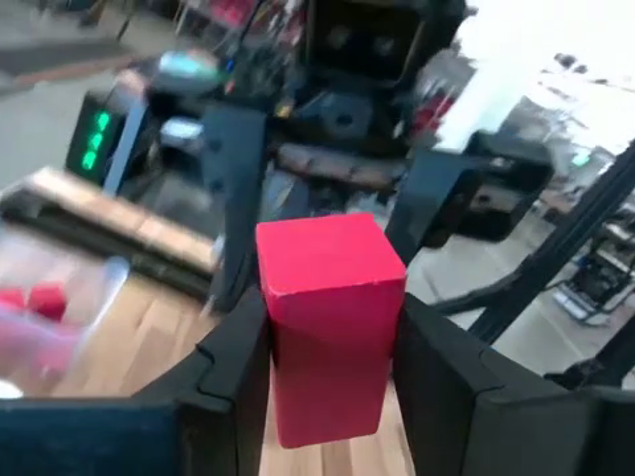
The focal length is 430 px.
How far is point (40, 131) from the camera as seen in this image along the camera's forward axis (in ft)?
8.846

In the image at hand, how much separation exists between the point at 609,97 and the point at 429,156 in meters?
5.142

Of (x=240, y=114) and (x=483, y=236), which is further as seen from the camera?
(x=483, y=236)

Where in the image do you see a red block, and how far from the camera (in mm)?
[328,324], 94 mm

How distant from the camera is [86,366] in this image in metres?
0.452

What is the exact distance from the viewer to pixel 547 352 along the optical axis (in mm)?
3818

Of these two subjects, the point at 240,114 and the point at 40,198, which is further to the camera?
the point at 40,198

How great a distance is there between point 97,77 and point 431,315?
4917 millimetres

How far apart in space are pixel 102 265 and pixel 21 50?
4145mm

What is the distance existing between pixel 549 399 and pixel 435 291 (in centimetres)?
376.2

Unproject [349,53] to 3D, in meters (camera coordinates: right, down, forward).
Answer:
(0.014, -0.081, 0.189)

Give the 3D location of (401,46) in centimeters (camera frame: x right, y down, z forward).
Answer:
(3.5, -8.1, 18.5)

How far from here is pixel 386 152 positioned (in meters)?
0.206

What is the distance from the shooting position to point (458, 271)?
13.975ft

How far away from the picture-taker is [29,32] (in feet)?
13.664

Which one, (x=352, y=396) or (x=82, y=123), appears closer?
(x=352, y=396)

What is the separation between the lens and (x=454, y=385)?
0.229ft

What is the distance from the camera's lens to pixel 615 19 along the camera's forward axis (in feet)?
13.600
